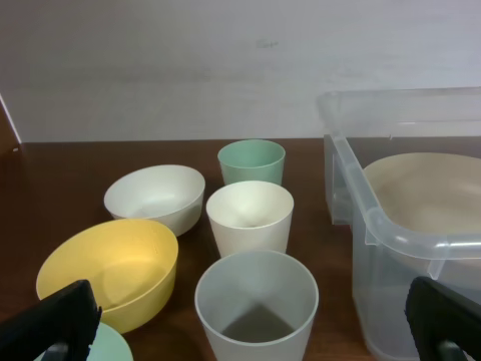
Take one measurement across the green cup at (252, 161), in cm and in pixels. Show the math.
Real size ≈ 7.6 cm
Opposite edges: (219, 161), (284, 161)
Apparent size = 284 - 219 = 65 px
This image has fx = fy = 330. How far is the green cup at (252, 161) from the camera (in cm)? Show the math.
Depth = focal length * real size / apparent size = 330 * 7.6 / 65 = 38.6 cm
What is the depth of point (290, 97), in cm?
59.3
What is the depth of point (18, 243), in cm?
39.6
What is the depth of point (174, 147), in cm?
61.5
